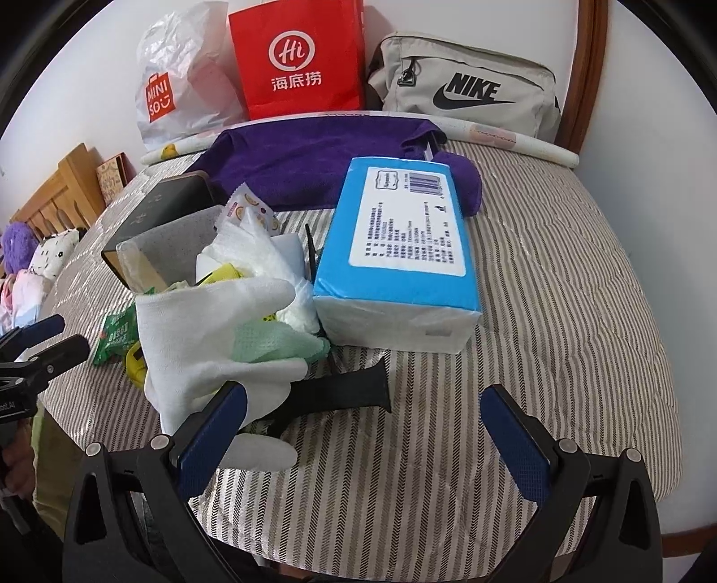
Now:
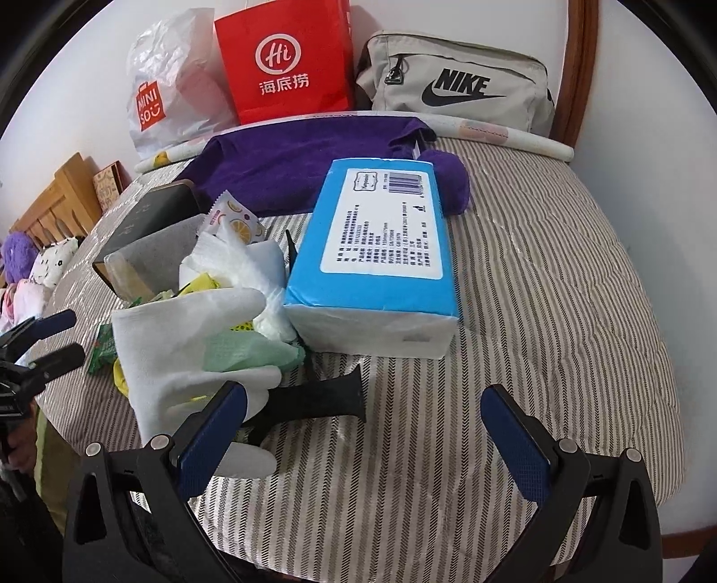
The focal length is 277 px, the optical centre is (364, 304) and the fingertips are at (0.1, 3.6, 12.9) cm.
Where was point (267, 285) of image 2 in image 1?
[293, 277]
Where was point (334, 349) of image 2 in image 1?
[356, 342]
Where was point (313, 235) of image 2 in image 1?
[339, 230]
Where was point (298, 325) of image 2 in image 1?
[324, 318]
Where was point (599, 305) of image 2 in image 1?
[603, 307]
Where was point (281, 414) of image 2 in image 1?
[301, 407]
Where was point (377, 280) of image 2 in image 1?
[404, 275]
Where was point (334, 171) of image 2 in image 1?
[354, 169]
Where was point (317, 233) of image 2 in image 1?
[343, 228]
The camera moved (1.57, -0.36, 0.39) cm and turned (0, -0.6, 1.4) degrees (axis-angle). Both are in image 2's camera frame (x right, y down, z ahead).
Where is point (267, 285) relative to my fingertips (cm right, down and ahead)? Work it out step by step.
Match in image 1: (293, 277)
Lens distortion: too large to triangulate
Estimated depth ≈ 15.2 cm
Right of the camera ≈ -5.6 cm
Down from the camera ≈ -1.1 cm
Offset = (right, down, depth) − fingertips = (-5.6, -1.1, 15.2) − (0.1, 3.6, 12.9) = (-5.7, -4.7, 2.3) cm
Between the fingers? no
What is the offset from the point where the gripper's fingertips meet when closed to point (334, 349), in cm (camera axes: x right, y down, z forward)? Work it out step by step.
Match in image 1: (356, 342)
Lens distortion: small
With the camera's turn undone = (356, 342) rotated by (0, 0.6, -1.4) degrees = (360, 342)
Shift in x = 360 − 334 = 26 px
Pixels from centre = 360 − 364 = -4 px
Depth = (focal length × move right − pixels from centre × move ahead) ÷ shift = (277 × 1.57 − (-4) × 0.39) ÷ 26 = (434.89 − (-1.56)) ÷ 26 = 436.45 ÷ 26 = 16.8 cm
Right of the camera = (x − centre x) × depth ÷ focal length = (334 − 364) × 16.8 ÷ 277 = -1.8 cm
Down from the camera = (y − centre y) × depth ÷ focal length = (349 − 304) × 16.8 ÷ 277 = 2.7 cm
Offset = (right, down, depth) − fingertips = (-1.8, 2.7, 16.8) − (0.1, 3.6, 12.9) = (-1.9, -0.9, 3.9) cm
Between the fingers? no
